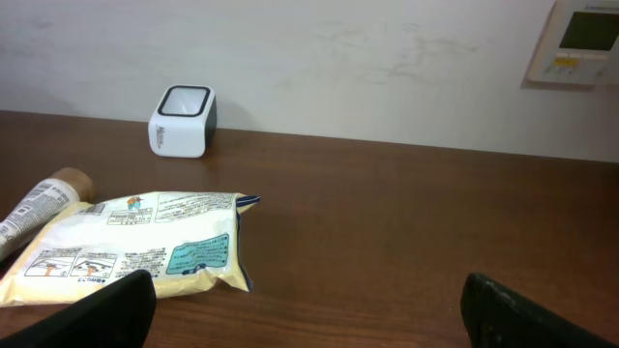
[request] From the camera's point of view, which is nearer: point (525, 289) or point (424, 173)?
[reply] point (525, 289)
[request] From the camera's point of view, which is nearer: point (516, 159) or point (382, 229)?
[reply] point (382, 229)
[request] From the camera's point of view, which is nearer: point (139, 39) or point (411, 262)?
[reply] point (411, 262)
[request] Along the viewing direction, how far away is point (194, 221)?
[reply] 33.0 cm
[request] How far is point (194, 221) to point (424, 173)?
[reply] 37.9 cm
